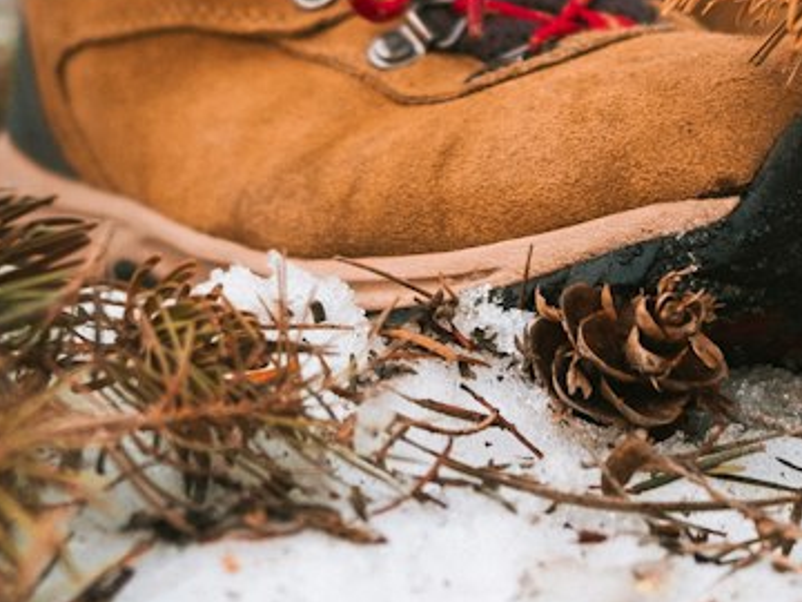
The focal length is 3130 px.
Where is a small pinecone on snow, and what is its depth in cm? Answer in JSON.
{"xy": [627, 351], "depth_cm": 76.2}
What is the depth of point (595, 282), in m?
0.782
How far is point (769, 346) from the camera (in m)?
0.782
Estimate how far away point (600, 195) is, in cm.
80.5
